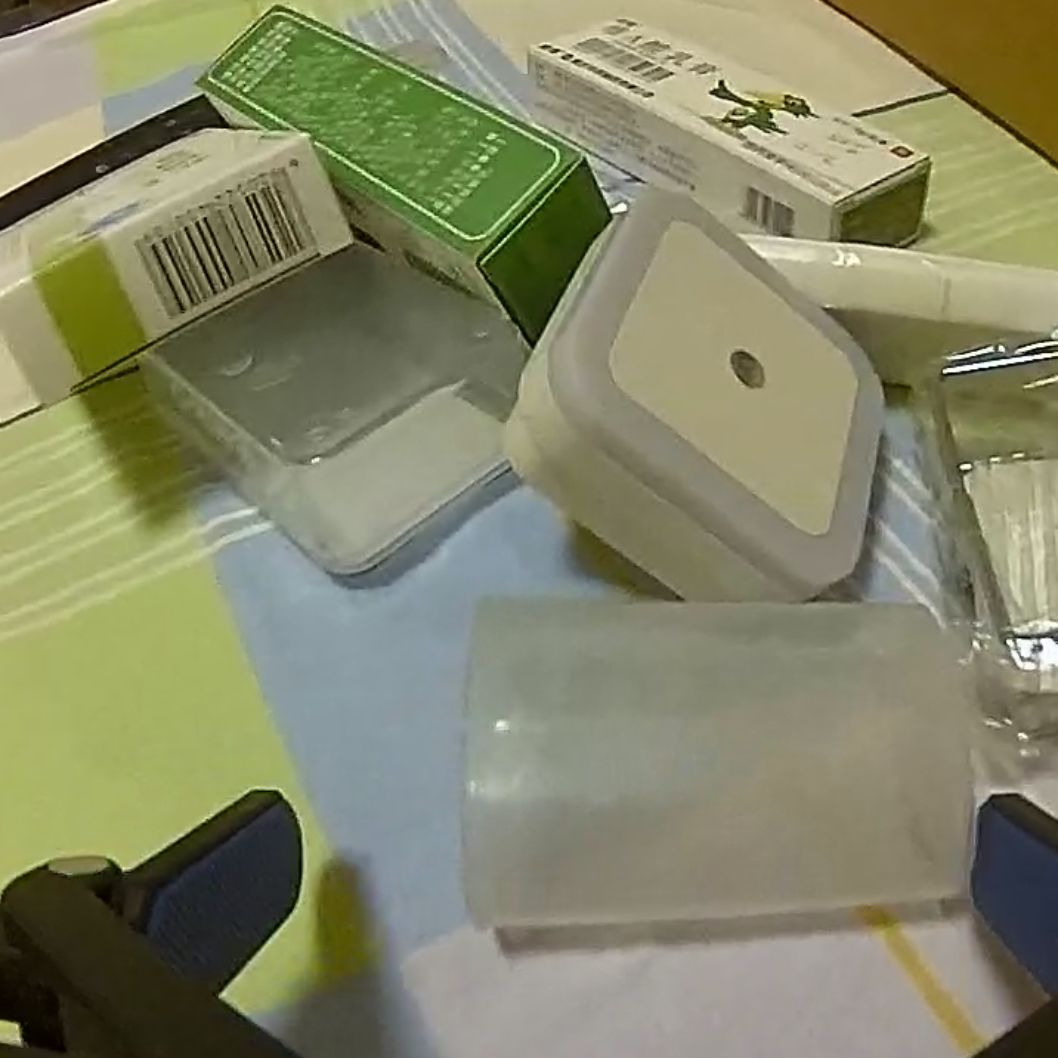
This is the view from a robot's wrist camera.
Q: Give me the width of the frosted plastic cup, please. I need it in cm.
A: 4.7 centimeters
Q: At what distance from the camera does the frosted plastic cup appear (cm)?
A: 15.1 centimeters
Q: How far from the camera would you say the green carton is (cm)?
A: 20.5 centimeters
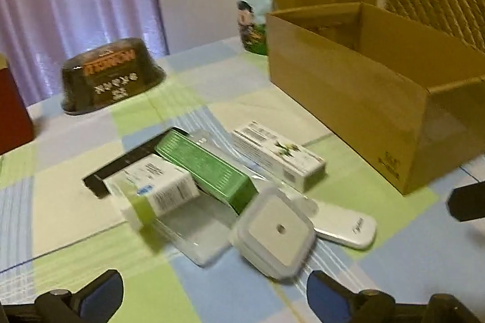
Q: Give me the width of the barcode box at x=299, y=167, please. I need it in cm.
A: 4.6 centimeters
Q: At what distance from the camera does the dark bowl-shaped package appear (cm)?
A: 55.0 centimeters
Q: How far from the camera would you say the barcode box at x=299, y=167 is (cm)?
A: 35.3 centimeters
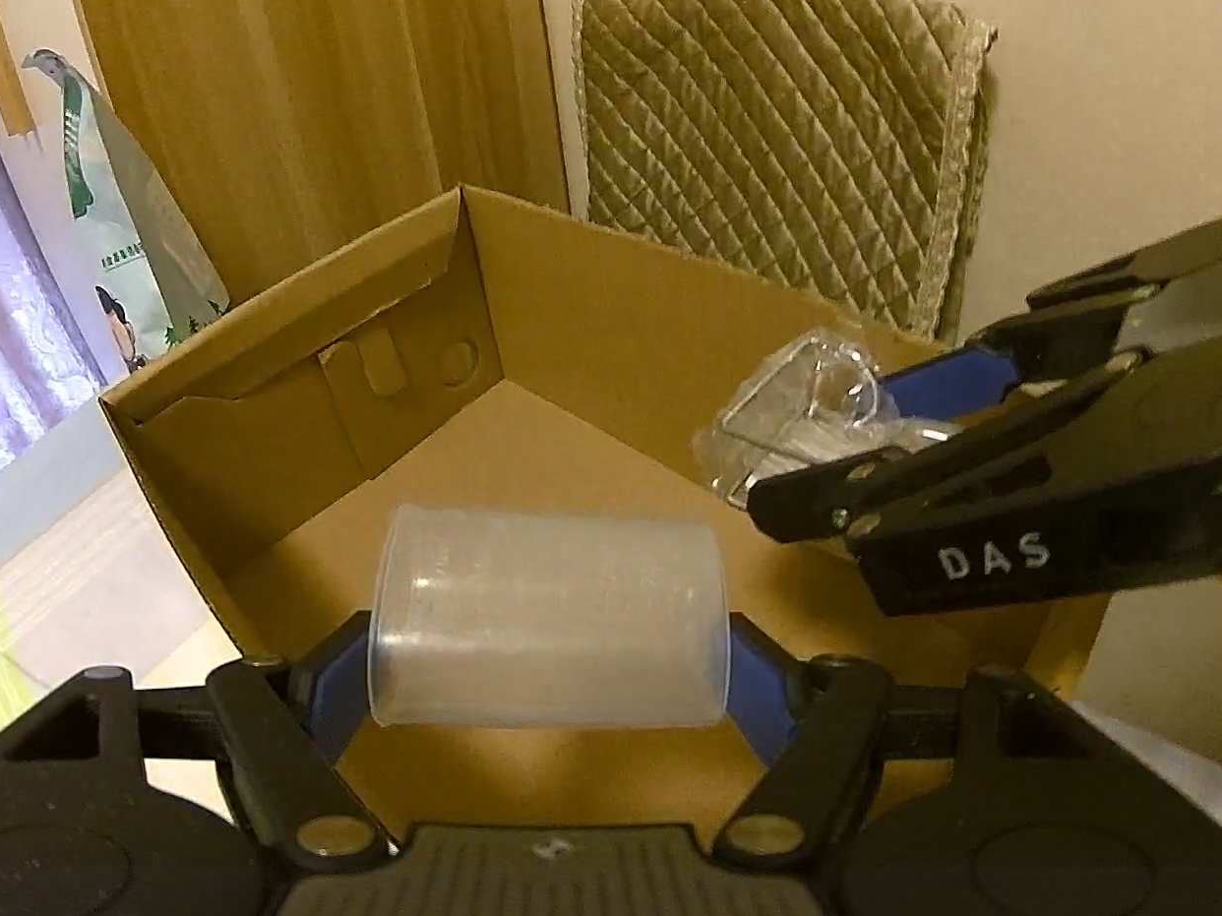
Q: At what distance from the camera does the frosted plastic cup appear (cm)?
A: 13.6 centimeters
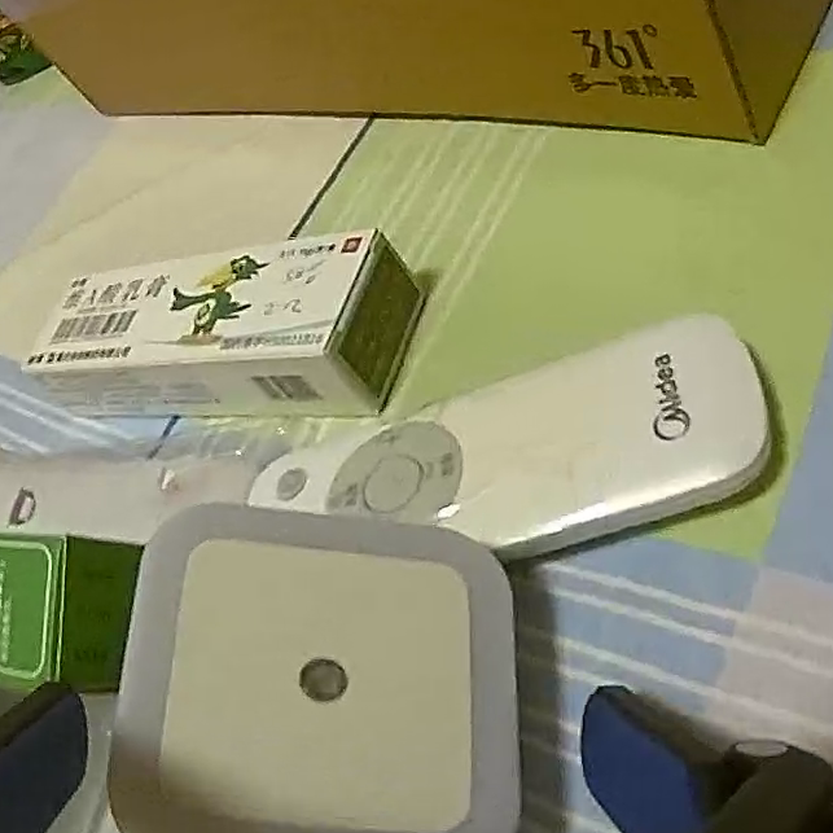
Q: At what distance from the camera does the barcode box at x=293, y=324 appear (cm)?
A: 22.9 centimeters
